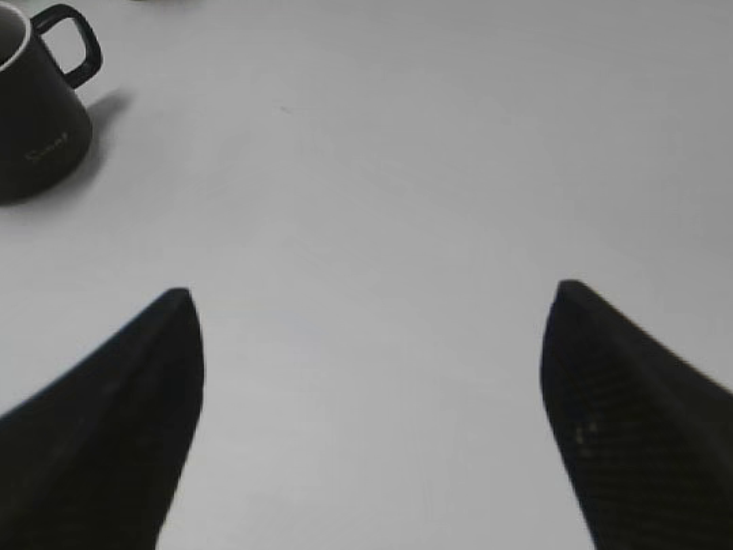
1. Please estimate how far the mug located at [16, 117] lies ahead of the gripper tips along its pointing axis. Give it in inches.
About 10.3 inches
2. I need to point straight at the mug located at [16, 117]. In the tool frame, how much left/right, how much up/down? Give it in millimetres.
Left by 193 millimetres and down by 38 millimetres
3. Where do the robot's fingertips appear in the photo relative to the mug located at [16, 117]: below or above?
Below
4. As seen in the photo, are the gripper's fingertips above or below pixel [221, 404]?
Above
